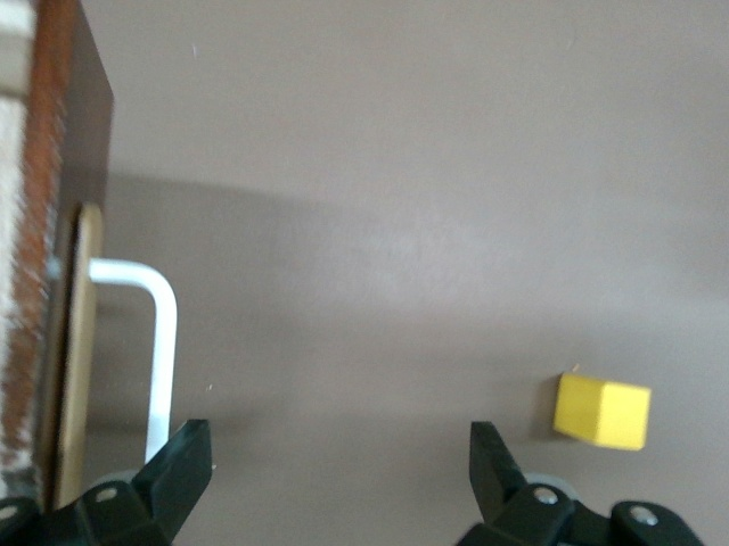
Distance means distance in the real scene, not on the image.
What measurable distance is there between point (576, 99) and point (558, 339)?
0.228m

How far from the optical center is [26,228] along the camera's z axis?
12.0cm

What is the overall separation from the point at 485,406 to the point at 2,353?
1.096 feet

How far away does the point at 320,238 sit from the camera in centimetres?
33.5

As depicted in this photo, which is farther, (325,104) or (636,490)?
(636,490)

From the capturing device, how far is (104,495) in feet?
0.338

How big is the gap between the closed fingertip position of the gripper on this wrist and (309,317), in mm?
171

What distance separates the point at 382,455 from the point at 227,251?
19.4 cm

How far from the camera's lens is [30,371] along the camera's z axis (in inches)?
4.63

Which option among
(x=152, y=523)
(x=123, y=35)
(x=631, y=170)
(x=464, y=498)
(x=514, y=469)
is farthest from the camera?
(x=631, y=170)

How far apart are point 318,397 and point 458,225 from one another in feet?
0.589

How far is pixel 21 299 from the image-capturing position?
11.9cm

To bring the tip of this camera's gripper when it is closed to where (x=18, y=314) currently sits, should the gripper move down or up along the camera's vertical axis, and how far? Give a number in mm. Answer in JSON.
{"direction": "up", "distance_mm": 52}

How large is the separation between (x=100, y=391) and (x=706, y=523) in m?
0.572

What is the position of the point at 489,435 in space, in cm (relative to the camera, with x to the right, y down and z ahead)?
(3.8, 4.9, 13.7)

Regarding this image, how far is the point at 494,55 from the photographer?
39.0cm

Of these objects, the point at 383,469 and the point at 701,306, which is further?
the point at 701,306

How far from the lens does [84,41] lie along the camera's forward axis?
0.483 ft

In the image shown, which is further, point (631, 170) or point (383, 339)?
point (631, 170)

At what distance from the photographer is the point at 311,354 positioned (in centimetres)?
32.9

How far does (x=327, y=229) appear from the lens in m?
0.337

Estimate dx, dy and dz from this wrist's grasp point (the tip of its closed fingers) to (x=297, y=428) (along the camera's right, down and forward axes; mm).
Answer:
(-41, 48, 158)

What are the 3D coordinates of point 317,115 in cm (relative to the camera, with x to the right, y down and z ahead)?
(-3.9, -12.5, 33.8)

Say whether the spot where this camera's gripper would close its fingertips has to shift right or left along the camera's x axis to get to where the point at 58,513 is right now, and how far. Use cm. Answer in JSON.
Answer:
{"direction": "left", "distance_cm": 6.4}

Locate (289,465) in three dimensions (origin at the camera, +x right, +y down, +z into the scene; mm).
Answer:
(-57, 137, 319)

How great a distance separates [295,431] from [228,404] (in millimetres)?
53

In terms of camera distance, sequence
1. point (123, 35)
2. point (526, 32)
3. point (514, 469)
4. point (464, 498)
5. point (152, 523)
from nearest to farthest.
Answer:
point (152, 523) < point (514, 469) < point (123, 35) < point (464, 498) < point (526, 32)
